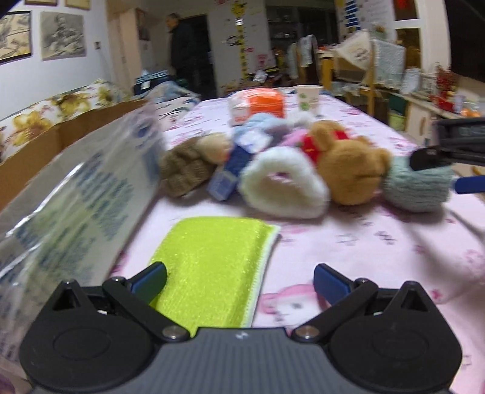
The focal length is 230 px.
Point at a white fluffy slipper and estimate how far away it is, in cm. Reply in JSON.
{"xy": [283, 185], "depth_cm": 17.6}
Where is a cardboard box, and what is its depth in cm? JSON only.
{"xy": [76, 182], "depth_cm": 12.1}
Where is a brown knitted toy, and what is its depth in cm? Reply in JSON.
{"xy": [188, 164], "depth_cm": 21.9}
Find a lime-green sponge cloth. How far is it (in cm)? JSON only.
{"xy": [212, 270], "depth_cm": 13.8}
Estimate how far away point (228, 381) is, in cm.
4.4
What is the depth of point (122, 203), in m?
0.175
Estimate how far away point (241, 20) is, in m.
2.809
